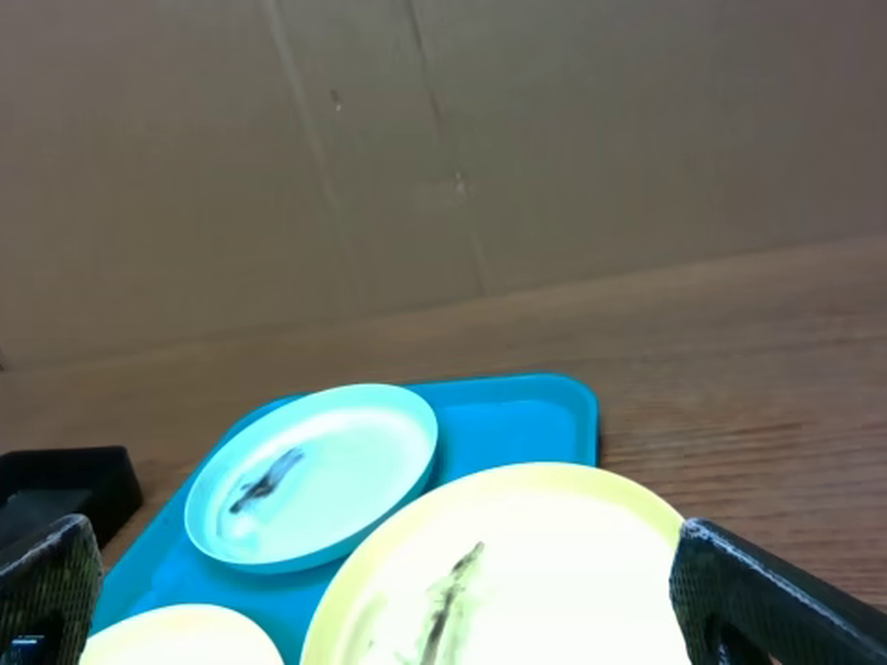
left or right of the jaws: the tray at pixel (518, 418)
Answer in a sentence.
Measured against the claw, the tray at pixel (518, 418) lies right.
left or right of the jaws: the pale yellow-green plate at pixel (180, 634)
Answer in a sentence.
Measured against the claw, the pale yellow-green plate at pixel (180, 634) lies left.
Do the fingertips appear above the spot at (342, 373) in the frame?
No.
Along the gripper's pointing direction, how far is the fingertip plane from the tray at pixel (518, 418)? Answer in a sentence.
Depth-wise, along the approach, the tray at pixel (518, 418) lies in front of the fingers by 287 mm.
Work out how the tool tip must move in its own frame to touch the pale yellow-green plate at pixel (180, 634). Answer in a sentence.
Shift 113 mm to the left, 219 mm down and 157 mm forward.
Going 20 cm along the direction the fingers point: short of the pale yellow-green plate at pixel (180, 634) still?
no
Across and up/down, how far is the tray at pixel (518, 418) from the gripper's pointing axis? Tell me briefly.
It's 93 mm to the right and 160 mm down.
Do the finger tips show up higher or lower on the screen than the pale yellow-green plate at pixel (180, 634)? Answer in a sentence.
In the photo, the finger tips appear higher than the pale yellow-green plate at pixel (180, 634).
